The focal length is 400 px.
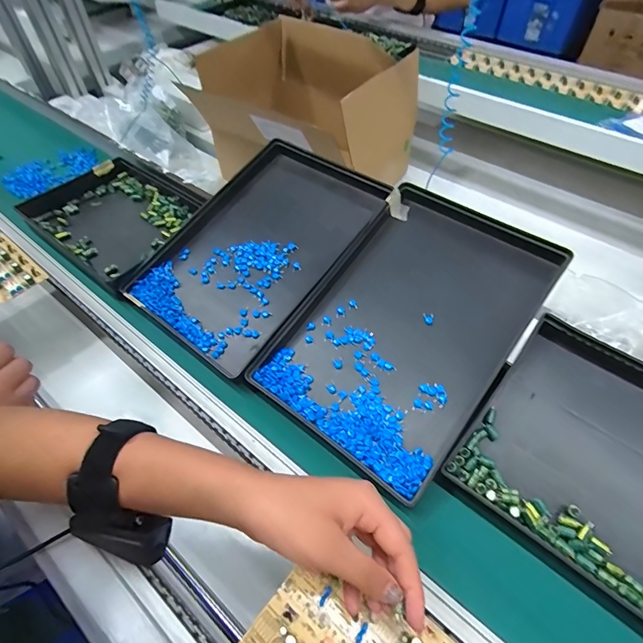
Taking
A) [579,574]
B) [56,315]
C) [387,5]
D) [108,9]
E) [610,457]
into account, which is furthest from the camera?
[108,9]

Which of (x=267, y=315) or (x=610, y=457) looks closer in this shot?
(x=610, y=457)

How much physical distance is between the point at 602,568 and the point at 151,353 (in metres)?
0.452

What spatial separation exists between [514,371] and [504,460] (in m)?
0.080

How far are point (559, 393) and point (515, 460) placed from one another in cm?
7.4

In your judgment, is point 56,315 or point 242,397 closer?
point 242,397

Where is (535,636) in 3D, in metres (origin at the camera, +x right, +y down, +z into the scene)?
(0.227, 0.333, 0.427)

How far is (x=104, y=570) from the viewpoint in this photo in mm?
321

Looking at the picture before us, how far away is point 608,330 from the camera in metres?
0.475

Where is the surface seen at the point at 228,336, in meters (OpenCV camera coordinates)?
(-0.101, 0.016, 0.439)

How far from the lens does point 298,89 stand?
0.859 m

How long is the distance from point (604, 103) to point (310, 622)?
3.303 ft

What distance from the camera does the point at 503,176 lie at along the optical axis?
76.5 cm

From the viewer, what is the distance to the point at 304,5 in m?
1.101

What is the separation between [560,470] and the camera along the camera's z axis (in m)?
0.341

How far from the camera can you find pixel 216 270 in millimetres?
481

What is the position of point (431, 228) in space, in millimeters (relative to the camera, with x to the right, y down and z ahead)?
(132, -112, 487)

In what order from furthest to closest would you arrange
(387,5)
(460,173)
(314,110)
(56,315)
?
1. (387,5)
2. (314,110)
3. (460,173)
4. (56,315)

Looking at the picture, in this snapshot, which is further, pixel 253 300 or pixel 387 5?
pixel 387 5

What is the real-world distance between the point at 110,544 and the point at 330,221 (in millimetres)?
396

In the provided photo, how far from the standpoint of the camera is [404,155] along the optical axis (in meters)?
0.801

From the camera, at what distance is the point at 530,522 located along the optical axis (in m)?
0.316

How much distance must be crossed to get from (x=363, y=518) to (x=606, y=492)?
8.64 inches
